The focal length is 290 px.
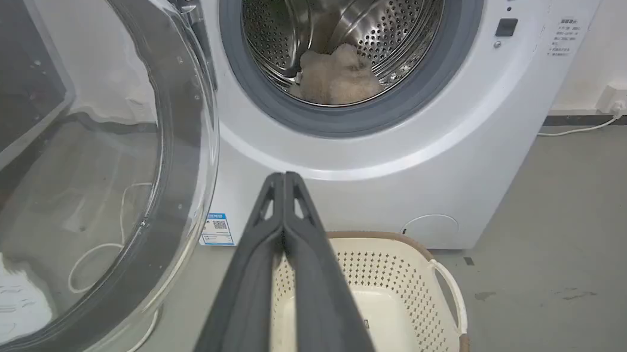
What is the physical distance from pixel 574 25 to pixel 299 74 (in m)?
0.510

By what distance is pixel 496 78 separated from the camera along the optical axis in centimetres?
43.2

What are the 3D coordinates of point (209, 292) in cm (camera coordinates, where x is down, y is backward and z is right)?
(25.0, -61.8, -22.3)

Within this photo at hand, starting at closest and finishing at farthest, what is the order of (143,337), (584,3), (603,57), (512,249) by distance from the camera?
(584,3)
(143,337)
(512,249)
(603,57)

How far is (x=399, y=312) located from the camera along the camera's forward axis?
23.01 inches

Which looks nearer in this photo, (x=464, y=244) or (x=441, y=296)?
(x=441, y=296)

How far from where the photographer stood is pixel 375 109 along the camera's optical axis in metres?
0.488

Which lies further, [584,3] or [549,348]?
[549,348]

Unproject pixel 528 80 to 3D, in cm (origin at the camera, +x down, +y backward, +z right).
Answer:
(-13.3, -41.5, 29.8)

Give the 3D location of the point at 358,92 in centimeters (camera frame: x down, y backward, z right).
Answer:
(-16.9, -59.7, 9.1)

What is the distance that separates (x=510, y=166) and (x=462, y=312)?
0.258m

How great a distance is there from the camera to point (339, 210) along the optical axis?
1.930 feet

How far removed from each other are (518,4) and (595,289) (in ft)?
2.031

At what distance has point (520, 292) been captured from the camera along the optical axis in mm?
631

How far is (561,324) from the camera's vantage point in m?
0.580

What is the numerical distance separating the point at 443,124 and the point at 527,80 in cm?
12.3

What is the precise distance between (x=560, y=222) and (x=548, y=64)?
1.792 feet

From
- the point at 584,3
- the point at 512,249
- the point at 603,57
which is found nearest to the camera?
the point at 584,3

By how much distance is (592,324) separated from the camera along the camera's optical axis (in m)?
0.579

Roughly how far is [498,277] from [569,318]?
133mm

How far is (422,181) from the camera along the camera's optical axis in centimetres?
53.8

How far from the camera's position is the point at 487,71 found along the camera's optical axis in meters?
0.427

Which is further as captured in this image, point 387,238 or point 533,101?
point 387,238
